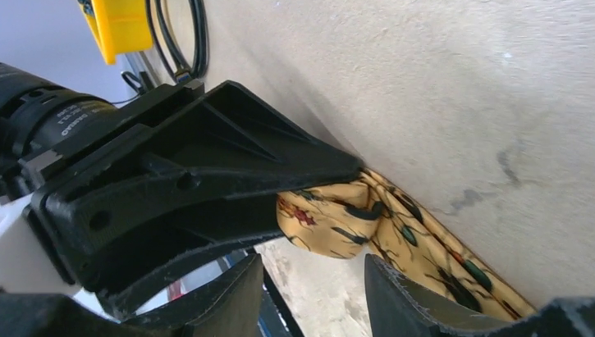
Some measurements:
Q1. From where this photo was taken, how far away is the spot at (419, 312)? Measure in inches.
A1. 3 in

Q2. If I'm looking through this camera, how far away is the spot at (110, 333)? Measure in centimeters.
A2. 4 cm

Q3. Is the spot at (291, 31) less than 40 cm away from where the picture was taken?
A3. yes

